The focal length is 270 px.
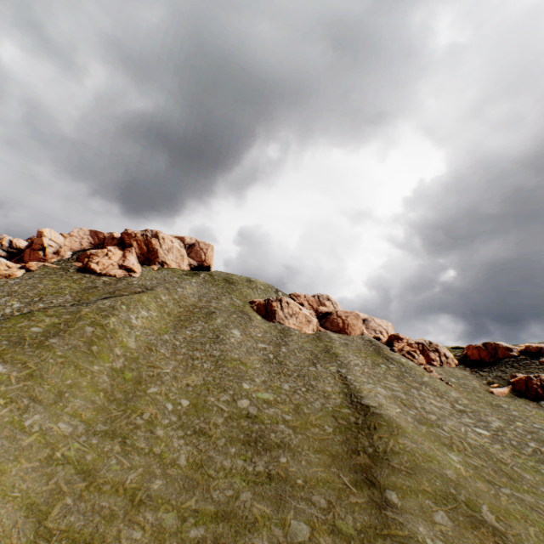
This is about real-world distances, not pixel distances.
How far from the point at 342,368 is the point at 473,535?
22.0 metres

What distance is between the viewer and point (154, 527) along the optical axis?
14.5 metres

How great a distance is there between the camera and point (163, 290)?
188 ft

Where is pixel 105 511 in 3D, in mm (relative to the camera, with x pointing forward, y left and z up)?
(14852, 9073, -13065)

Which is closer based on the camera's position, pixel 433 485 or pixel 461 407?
pixel 433 485

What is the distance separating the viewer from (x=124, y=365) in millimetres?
28453

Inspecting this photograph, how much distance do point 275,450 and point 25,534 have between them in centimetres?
1464

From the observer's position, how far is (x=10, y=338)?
25.0 meters

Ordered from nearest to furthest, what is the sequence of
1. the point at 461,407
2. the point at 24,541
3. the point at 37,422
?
1. the point at 24,541
2. the point at 37,422
3. the point at 461,407

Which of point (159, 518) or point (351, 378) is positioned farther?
point (351, 378)

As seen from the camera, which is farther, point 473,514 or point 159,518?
point 473,514

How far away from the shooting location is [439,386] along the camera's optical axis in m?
37.9

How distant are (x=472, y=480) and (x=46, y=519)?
26.6 metres

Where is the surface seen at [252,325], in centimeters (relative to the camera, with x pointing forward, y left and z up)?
(5059, 372, -1004)

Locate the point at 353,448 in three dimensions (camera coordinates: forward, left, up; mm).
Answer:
(21828, -6514, -14154)

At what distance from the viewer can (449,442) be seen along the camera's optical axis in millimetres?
24500

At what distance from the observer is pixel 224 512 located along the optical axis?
15.8 meters

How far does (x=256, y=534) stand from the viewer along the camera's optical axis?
14.7 m

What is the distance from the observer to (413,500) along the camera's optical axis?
1723 cm

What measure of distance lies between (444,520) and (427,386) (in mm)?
23578

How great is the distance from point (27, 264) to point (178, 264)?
1243 inches

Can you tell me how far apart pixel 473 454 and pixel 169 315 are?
1650 inches

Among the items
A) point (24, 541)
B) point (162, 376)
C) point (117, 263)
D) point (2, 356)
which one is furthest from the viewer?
point (117, 263)
